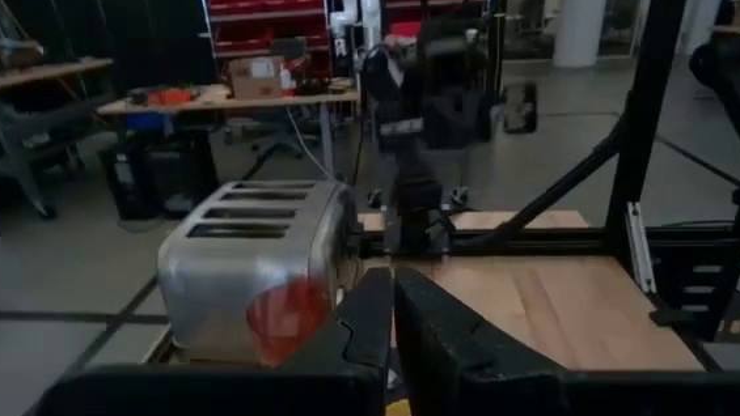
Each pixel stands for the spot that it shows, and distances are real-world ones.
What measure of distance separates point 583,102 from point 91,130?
5059 mm

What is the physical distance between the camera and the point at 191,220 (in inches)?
23.63

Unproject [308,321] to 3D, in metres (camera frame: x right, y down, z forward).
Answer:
(-0.069, 0.126, 0.468)

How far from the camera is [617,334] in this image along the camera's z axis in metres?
0.61

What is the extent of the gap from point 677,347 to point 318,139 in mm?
3661

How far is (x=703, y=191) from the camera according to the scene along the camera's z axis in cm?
296.8

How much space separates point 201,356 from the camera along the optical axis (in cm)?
59.2

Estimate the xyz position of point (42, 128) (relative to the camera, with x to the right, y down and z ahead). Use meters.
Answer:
(-2.600, -0.629, 3.280)

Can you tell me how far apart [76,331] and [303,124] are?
255.5 cm

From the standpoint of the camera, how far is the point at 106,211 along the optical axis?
10.878 feet

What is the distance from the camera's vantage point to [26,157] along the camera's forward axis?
3.24 metres

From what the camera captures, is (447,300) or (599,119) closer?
(447,300)

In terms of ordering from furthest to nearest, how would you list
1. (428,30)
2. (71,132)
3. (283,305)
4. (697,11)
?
(697,11)
(71,132)
(428,30)
(283,305)

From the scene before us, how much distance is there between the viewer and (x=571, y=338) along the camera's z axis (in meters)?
0.61

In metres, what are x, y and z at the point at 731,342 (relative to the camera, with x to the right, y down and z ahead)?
(1.467, 0.546, 1.728)

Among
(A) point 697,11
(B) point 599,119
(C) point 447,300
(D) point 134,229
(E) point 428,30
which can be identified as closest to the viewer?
(C) point 447,300

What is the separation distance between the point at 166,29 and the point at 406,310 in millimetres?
5177

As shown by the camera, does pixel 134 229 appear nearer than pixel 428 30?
No

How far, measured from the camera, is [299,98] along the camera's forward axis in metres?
2.79

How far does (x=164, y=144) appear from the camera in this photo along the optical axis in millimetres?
3041

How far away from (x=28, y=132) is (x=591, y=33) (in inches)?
229.46

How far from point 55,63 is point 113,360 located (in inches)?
129.53

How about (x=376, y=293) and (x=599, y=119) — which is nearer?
(x=376, y=293)
